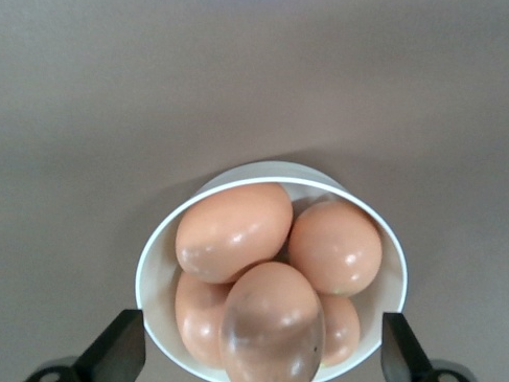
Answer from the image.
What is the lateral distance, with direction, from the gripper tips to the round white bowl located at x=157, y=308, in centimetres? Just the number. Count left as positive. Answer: +5
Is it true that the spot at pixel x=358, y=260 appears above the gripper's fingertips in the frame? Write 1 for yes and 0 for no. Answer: 1
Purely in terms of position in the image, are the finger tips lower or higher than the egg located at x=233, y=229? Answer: lower
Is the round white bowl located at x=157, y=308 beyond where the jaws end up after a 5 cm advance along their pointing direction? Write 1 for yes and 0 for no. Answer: 0
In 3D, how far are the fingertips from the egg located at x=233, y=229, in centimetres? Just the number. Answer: 4
